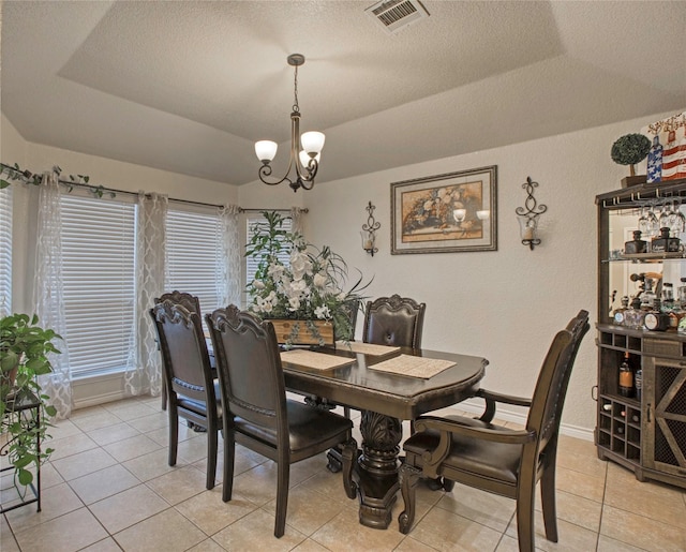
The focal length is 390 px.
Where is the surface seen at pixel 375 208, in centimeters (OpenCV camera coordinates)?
(36, -75, 434)

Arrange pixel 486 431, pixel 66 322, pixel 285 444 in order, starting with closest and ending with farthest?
pixel 486 431, pixel 285 444, pixel 66 322

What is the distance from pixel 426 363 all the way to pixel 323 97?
7.18 ft

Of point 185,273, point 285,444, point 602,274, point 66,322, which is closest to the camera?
point 285,444

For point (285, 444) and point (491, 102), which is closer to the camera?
point (285, 444)

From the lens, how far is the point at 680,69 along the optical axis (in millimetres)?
2328

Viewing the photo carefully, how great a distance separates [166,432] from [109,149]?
266cm

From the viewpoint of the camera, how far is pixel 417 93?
3018 mm

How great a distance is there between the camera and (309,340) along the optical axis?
2.52m

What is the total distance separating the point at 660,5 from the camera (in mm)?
1889

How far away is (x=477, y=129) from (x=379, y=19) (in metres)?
1.49

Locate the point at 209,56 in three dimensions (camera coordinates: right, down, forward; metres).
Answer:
(-0.86, -1.42, 2.52)

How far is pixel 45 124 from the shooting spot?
3.21 metres

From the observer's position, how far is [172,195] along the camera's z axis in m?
4.38

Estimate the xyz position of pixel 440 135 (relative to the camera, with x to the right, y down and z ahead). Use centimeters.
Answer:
(87, -126, 349)

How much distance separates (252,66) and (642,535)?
11.5ft

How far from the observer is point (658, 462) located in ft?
7.82

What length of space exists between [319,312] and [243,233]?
2.82 m

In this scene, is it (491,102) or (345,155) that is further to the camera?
(345,155)

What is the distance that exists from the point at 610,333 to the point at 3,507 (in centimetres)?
385

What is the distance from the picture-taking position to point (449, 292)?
12.5ft

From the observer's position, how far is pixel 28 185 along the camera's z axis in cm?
339

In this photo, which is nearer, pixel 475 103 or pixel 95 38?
pixel 95 38
